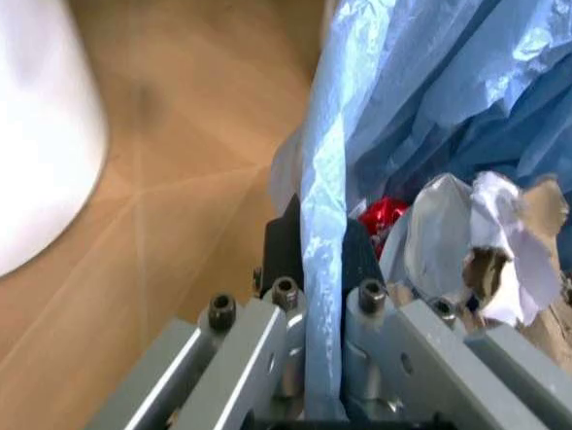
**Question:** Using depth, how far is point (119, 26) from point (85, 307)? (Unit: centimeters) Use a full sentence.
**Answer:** Point (85, 307) lies at a distance from point (119, 26) of about 42.4 cm.

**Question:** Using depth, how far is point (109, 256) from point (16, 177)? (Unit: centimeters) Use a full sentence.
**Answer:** Point (16, 177) lies at a distance from point (109, 256) of about 13.8 cm.

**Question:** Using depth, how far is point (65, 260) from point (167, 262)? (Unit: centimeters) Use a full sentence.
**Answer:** Point (167, 262) lies at a distance from point (65, 260) of about 13.9 cm.

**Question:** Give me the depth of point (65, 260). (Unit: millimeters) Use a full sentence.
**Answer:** From the viewpoint of this photo, point (65, 260) is 435 mm away.

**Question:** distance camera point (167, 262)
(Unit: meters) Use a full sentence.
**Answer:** From the viewpoint of this photo, point (167, 262) is 0.453 m away.

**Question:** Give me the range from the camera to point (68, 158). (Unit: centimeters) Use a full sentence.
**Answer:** Point (68, 158) appears at a camera distance of 39.5 cm.

